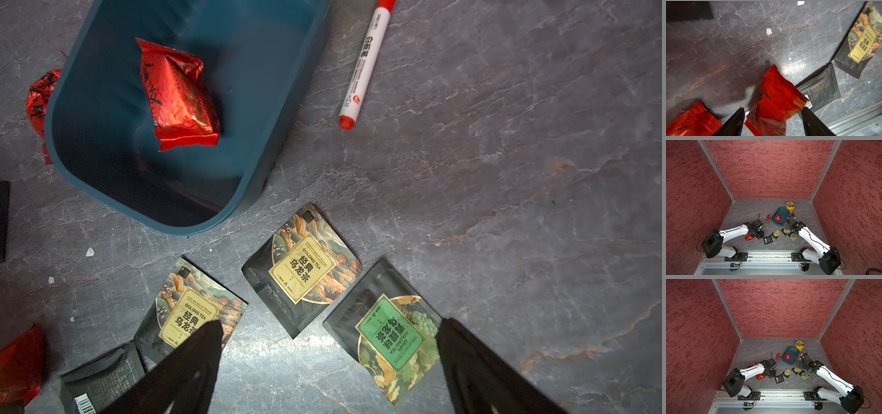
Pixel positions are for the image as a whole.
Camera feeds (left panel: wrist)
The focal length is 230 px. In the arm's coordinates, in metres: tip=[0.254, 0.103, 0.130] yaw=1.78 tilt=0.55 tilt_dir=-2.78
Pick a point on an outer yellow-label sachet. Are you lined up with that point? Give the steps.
Outer yellow-label sachet: at (194, 315)
Going straight down, the gripper lands at: (340, 273)
Error right in the image: about -0.138 m
Error up in the image: about -0.040 m
Image right, in the arm's axes = (cos(yaw), sin(yaw)) = (cos(1.78), sin(1.78)) = (-0.208, 0.978)
Image up, in the arm's axes = (-sin(yaw), cos(yaw)) = (-0.978, -0.208)
Move = error right * image right + error up * image up = -0.138 * (-0.208, 0.978) + (-0.040) * (-0.978, -0.208) = (0.068, -0.127) m
New position = tip + move = (0.254, 0.103) + (0.068, -0.127) = (0.322, -0.024) m
Length of the move = sqrt(0.068^2 + (-0.127)^2) = 0.144 m
Lined up (within 0.02 m)? 0.144 >= 0.02, so no
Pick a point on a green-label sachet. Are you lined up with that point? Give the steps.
Green-label sachet: at (390, 329)
Going straight down, the gripper lands at: (340, 273)
Error right in the image: about 0.044 m
Error up in the image: about -0.045 m
Image right, in the arm's axes = (cos(yaw), sin(yaw)) = (cos(1.78), sin(1.78)) = (-0.208, 0.978)
Image up, in the arm's axes = (-sin(yaw), cos(yaw)) = (-0.978, -0.208)
Move = error right * image right + error up * image up = 0.044 * (-0.208, 0.978) + (-0.045) * (-0.978, -0.208) = (0.035, 0.052) m
New position = tip + move = (0.254, 0.103) + (0.035, 0.052) = (0.289, 0.155) m
Length of the move = sqrt(0.035^2 + 0.052^2) = 0.063 m
Lined up (within 0.02 m)? 0.063 >= 0.02, so no
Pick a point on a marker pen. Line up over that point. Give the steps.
Marker pen: at (366, 61)
Going straight down, the gripper lands at: (340, 273)
Error right in the image: about 0.023 m
Error up in the image: about 0.177 m
Image right, in the arm's axes = (cos(yaw), sin(yaw)) = (cos(1.78), sin(1.78)) = (-0.208, 0.978)
Image up, in the arm's axes = (-sin(yaw), cos(yaw)) = (-0.978, -0.208)
Move = error right * image right + error up * image up = 0.023 * (-0.208, 0.978) + 0.177 * (-0.978, -0.208) = (-0.178, -0.014) m
New position = tip + move = (0.254, 0.103) + (-0.178, -0.014) = (0.076, 0.089) m
Length of the move = sqrt((-0.178)^2 + (-0.014)^2) = 0.179 m
Lined up already (within 0.02 m)? 0.179 >= 0.02, so no
